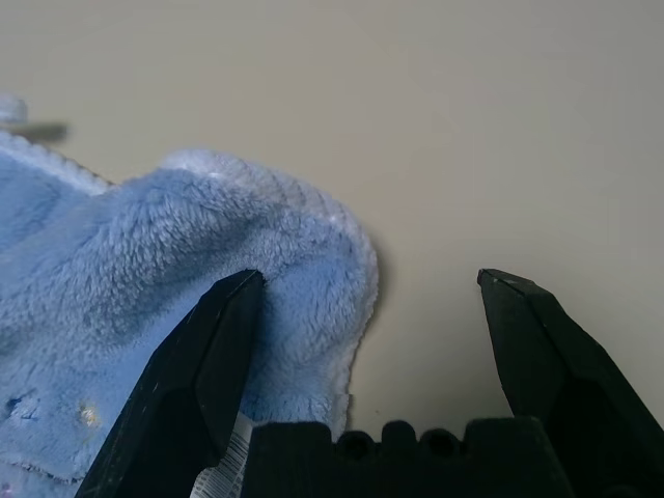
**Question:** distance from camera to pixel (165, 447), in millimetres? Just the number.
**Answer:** 72

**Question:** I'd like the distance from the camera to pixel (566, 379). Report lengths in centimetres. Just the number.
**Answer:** 7.8

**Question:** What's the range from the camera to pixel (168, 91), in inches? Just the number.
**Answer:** 5.6

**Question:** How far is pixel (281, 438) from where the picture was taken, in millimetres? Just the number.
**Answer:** 67

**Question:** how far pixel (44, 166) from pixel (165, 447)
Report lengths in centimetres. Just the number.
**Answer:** 10.4

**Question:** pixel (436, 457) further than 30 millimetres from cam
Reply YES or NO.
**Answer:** YES

